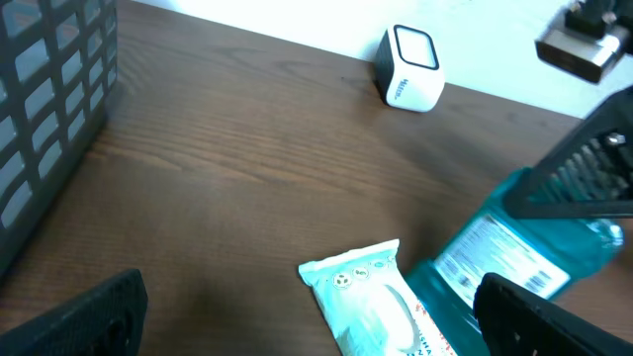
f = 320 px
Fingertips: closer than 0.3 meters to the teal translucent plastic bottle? yes
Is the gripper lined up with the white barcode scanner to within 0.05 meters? no
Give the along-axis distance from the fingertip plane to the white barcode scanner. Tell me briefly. Close to 0.406 meters.
